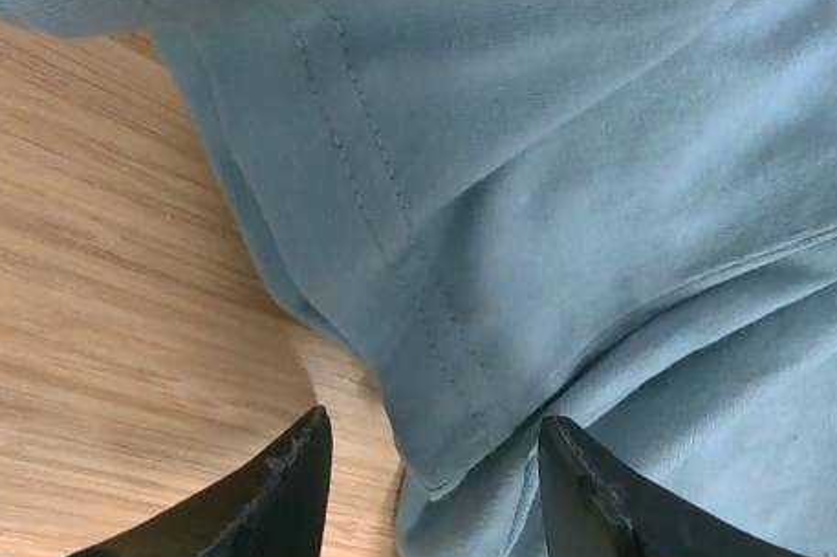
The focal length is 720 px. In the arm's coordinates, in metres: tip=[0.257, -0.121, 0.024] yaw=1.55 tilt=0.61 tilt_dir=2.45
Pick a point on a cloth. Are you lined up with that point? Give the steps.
Cloth: at (671, 174)
Spot straight below the gripper: (439, 432)
Offset right in the image: about 0.041 m
Offset up in the image: about 0.053 m
Image right, in the arm's axes = (cos(yaw), sin(yaw)) = (cos(1.55), sin(1.55)) = (0.021, 1.000)
Image up, in the arm's axes = (-sin(yaw), cos(yaw)) = (-1.000, 0.021)
Move = offset right * image right + offset up * image up = 0.041 * (0.021, 1.000) + 0.053 * (-1.000, 0.021) = (-0.052, 0.042) m
New position = tip + move = (0.257, -0.121) + (-0.052, 0.042) = (0.205, -0.079) m
Distance to move = sqrt((-0.052)^2 + 0.042^2) = 0.067 m
Lined up (within 0.02 m)? 0.067 >= 0.02, so no
